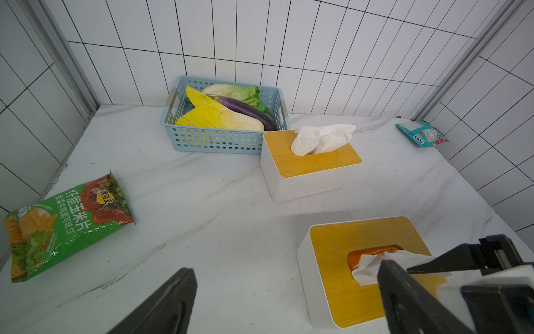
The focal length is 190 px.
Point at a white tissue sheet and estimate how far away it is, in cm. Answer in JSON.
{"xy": [318, 139], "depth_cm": 37.6}
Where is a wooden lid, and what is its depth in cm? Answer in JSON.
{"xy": [293, 165], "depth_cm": 38.2}
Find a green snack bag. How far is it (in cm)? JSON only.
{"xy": [60, 225], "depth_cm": 28.7}
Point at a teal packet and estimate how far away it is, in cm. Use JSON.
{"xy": [423, 134], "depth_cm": 68.4}
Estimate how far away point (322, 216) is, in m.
0.430
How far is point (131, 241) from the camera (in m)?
0.324
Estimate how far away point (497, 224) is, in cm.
53.0
